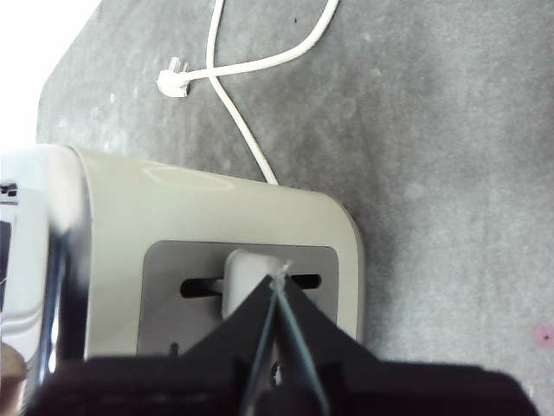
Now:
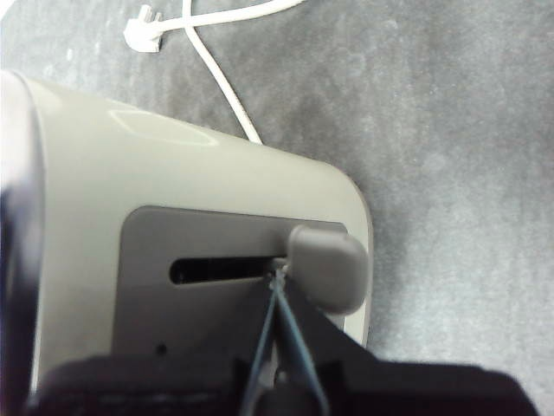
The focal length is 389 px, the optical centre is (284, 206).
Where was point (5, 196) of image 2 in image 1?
[66, 236]
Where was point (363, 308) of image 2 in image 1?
[354, 321]
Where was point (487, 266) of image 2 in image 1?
[460, 281]
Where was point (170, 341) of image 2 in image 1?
[180, 339]
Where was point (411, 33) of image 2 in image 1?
[392, 80]
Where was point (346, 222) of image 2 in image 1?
[336, 246]
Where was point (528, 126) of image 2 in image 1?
[489, 159]
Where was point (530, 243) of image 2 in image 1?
[493, 260]
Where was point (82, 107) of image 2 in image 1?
[117, 172]
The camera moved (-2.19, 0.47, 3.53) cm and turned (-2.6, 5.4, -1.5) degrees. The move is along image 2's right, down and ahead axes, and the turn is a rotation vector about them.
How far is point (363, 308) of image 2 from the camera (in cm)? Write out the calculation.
In image 1: (354, 321)
Lens distortion: small
Corrected for the turn = (354, 321) rotated by (2.6, -5.4, 1.5) degrees = (313, 302)
Disparity in x = 313 - 363 = -50 px
Pixels from centre = 313 - 284 = 29 px
Depth = (focal length × move right - pixels from centre × move ahead) / disparity = (389 × (-2.19) - 29 × 3.53) / (-50) = (-851.91 - 102.37) / (-50) = -954.28 / (-50) = 19.1 cm
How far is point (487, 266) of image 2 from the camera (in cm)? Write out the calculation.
In image 1: (460, 281)
Lens distortion: small
Corrected for the turn = (460, 281) rotated by (2.6, -5.4, 1.5) degrees = (415, 264)
Disparity in x = 415 - 487 = -72 px
Pixels from centre = 415 - 284 = 131 px
Depth = (focal length × move right - pixels from centre × move ahead) / disparity = (389 × (-2.19) - 131 × 3.53) / (-72) = (-851.91 - 462.43) / (-72) = -1314.34 / (-72) = 18.3 cm
